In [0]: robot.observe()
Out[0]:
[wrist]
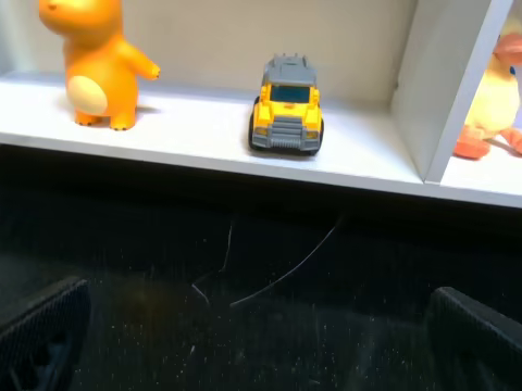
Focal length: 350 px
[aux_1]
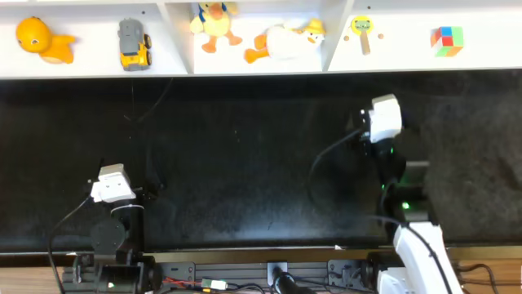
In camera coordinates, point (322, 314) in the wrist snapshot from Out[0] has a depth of 28 cm.
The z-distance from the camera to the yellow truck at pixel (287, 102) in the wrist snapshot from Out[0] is 29 cm.
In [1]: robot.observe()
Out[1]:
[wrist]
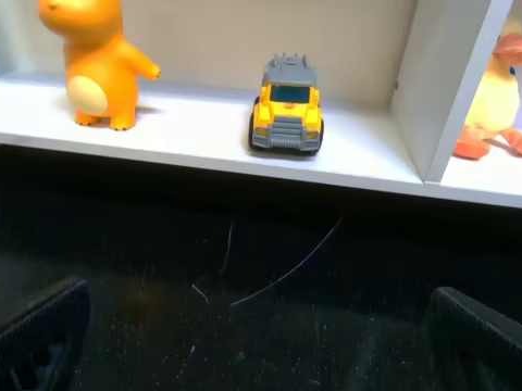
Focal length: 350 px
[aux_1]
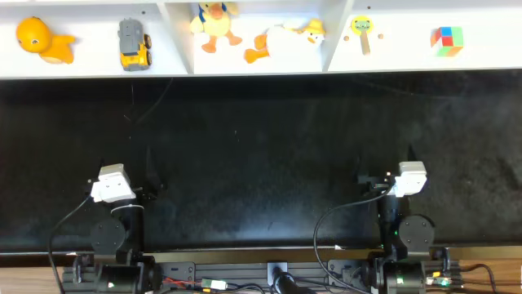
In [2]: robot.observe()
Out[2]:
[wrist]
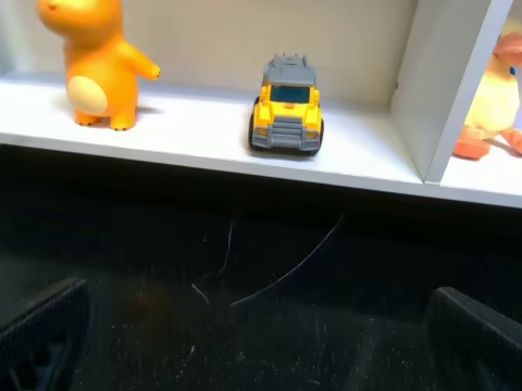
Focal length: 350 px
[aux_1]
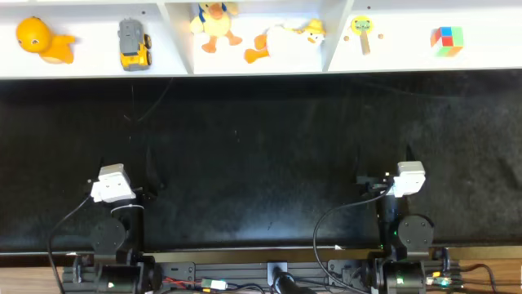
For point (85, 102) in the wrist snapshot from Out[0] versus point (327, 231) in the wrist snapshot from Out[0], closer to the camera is point (85, 102) in the wrist snapshot from Out[0].
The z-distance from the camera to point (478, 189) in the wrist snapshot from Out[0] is 29 cm.
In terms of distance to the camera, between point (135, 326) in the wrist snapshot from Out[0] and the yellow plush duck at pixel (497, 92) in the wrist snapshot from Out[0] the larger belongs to the yellow plush duck at pixel (497, 92) in the wrist snapshot from Out[0].
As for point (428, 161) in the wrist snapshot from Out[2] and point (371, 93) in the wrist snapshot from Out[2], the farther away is point (371, 93) in the wrist snapshot from Out[2].
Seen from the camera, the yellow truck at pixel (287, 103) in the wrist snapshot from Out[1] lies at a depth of 29 cm.
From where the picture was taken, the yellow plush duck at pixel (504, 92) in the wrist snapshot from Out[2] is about 33 cm away.
